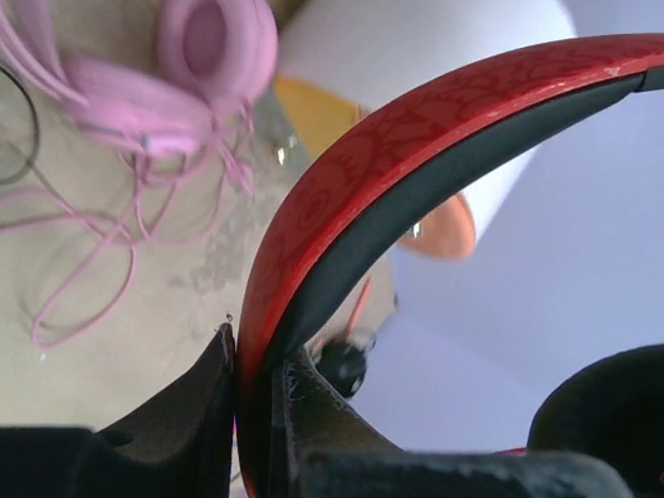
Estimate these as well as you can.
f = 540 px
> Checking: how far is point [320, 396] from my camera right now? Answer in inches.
3.6 inches
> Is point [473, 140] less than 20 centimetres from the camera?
yes
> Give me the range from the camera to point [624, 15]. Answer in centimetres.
44.1 centimetres
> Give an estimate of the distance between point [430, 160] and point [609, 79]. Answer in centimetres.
3.6 centimetres
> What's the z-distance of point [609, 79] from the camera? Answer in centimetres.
10.3 centimetres
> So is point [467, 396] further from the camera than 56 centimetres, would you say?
yes
